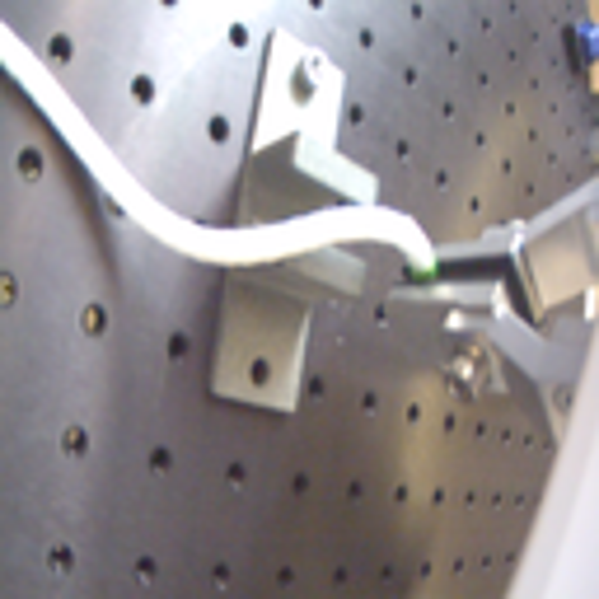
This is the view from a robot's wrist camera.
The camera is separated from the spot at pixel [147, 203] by 11.8 cm.
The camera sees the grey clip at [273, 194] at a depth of 14.8 cm.
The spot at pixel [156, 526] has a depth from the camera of 13.1 cm.
